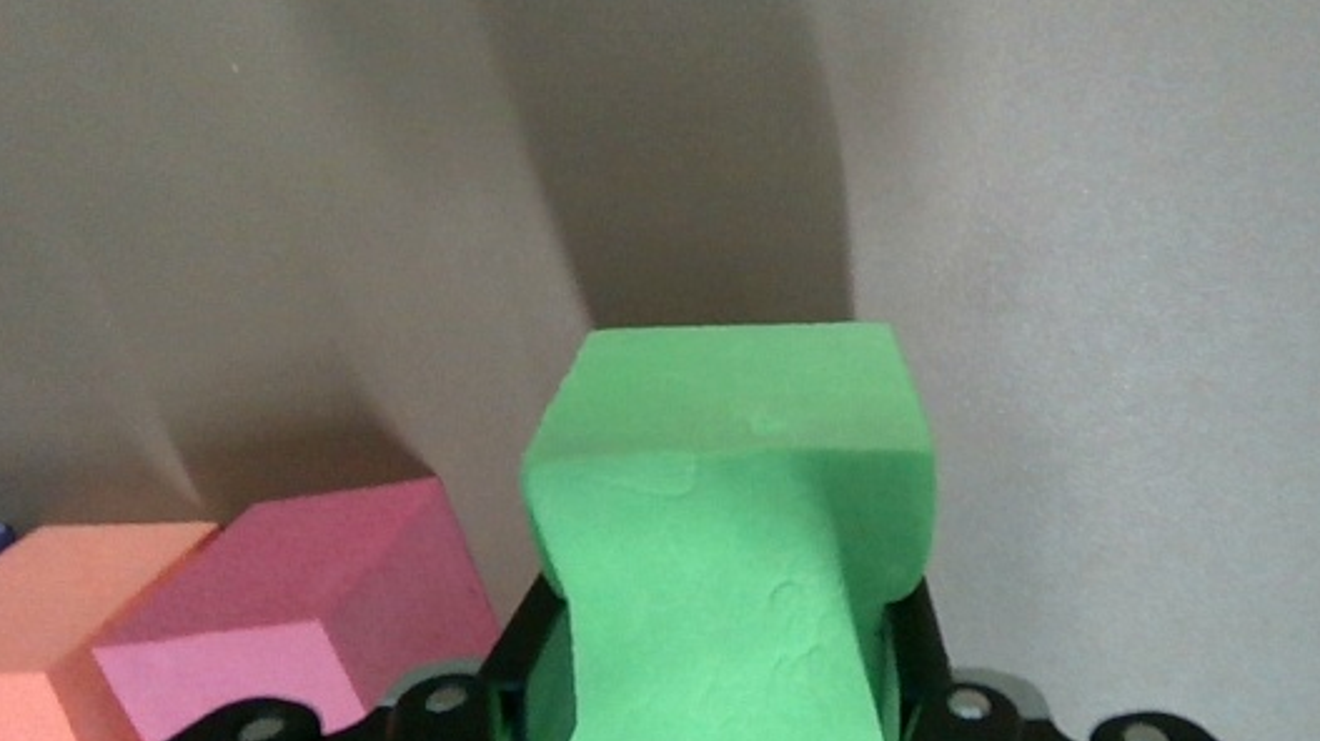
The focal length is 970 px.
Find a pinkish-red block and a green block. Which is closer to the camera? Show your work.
Pinkish-red block: pixel (321, 597), depth ≈ 22.1 cm
Green block: pixel (732, 486), depth ≈ 13.5 cm
Comparison: 13.5 < 22.1
Closer to the camera: green block
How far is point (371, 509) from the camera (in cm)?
25.8
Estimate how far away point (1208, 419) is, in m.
0.235
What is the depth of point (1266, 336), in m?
0.226
